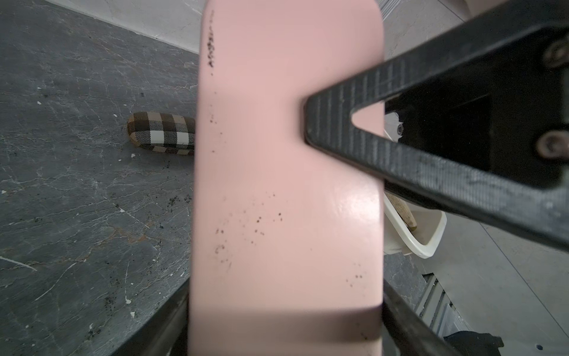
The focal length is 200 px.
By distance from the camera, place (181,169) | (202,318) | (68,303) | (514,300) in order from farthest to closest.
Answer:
1. (514,300)
2. (181,169)
3. (68,303)
4. (202,318)

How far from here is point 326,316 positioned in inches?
2.72

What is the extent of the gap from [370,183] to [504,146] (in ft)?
0.131

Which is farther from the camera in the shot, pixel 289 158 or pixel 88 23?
pixel 88 23

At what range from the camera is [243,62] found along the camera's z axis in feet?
0.229

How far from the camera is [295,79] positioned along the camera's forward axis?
7.0 centimetres

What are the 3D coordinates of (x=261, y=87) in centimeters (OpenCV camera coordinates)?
(-0.8, -2.7, 6.9)

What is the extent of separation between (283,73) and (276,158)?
0.093 feet

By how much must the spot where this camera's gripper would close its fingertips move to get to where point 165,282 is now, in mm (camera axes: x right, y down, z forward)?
(-135, 69, 132)

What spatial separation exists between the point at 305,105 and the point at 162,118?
0.300 metres

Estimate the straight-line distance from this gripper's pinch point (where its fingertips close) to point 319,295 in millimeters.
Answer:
31

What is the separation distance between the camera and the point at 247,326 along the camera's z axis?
68 mm

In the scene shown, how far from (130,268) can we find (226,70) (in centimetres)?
24.6

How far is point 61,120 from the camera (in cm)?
25.0

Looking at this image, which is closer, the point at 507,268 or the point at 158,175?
the point at 158,175

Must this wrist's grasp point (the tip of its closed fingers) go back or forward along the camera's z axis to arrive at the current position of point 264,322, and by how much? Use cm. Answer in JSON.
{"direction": "back", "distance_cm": 2.7}

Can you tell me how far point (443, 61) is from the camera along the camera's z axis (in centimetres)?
5.6

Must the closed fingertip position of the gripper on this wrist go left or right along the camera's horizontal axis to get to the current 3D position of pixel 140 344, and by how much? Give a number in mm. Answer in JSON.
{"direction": "left", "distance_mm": 44}

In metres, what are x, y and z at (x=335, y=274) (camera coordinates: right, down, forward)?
(0.018, 0.034, 0.069)

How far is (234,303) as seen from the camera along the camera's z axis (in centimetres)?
6.8

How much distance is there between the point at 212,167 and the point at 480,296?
79.8 cm

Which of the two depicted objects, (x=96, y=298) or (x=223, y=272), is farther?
(x=96, y=298)

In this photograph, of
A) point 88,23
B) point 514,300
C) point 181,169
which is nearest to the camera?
point 181,169

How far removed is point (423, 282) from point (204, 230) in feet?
2.285

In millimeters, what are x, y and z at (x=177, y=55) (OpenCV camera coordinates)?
(-240, -243, 447)

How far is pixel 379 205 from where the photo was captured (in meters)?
0.070

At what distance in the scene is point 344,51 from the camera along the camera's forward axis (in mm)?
72
